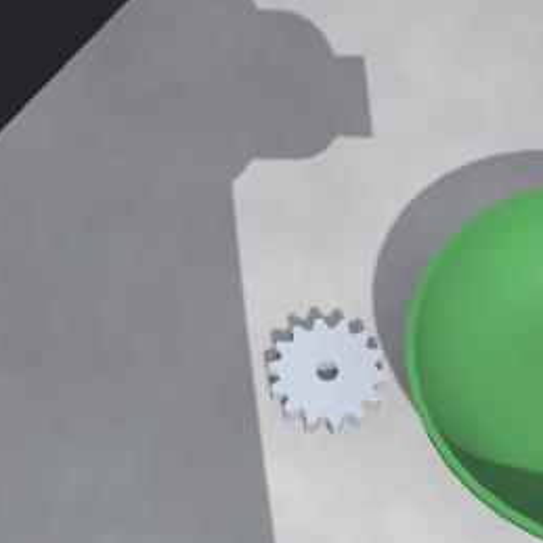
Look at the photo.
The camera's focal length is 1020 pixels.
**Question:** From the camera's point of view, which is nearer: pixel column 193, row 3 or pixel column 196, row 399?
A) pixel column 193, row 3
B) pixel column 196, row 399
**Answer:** B)

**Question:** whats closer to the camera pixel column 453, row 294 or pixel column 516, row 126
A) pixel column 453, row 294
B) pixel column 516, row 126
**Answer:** A)

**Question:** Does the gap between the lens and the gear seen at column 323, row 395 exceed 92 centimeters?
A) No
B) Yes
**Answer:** A)

